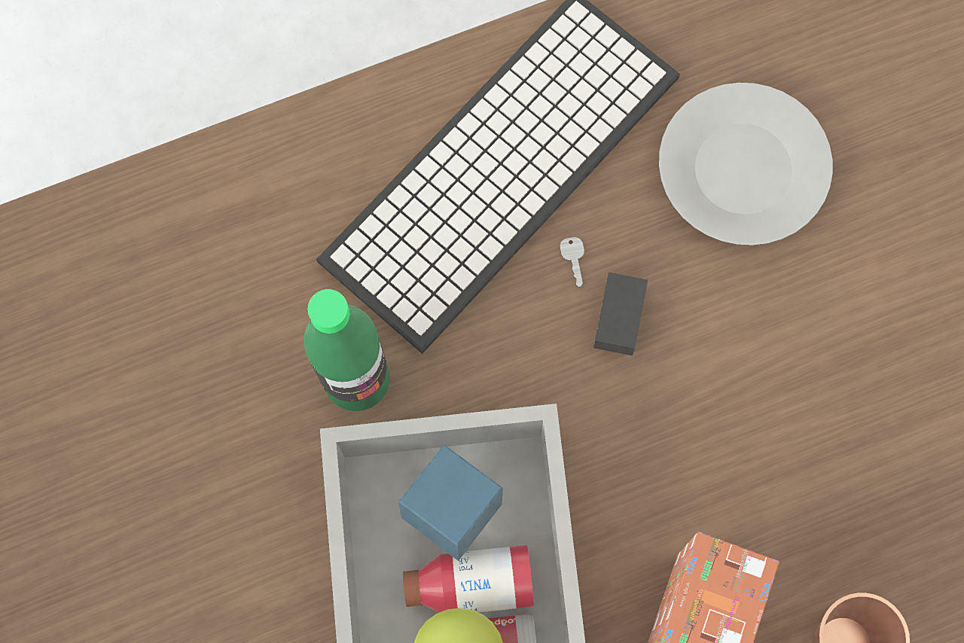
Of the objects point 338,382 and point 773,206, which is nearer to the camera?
point 338,382

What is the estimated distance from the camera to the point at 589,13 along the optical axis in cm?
147.0

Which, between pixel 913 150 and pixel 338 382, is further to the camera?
pixel 913 150

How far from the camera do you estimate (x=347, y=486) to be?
1.366 metres

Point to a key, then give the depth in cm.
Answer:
(573, 255), 141.8 cm

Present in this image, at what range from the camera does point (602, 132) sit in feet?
4.708

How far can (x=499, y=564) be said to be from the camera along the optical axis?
4.252 feet

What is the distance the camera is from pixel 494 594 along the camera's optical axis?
129.2cm

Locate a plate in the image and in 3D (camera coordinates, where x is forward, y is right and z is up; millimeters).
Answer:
[745, 163], at (1438, 244, 146)

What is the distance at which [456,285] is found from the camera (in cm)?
140.2

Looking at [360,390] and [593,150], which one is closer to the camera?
[360,390]

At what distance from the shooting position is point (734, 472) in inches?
53.81

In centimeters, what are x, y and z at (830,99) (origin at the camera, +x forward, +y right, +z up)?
(145.8, 32.6, 20.9)

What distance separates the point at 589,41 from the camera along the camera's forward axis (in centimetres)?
146.3

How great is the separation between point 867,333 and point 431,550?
0.436m

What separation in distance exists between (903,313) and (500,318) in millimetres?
363

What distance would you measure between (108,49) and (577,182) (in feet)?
3.897

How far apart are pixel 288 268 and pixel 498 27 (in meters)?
0.307

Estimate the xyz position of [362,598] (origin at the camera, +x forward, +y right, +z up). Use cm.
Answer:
(134.0, -10.3, -23.8)
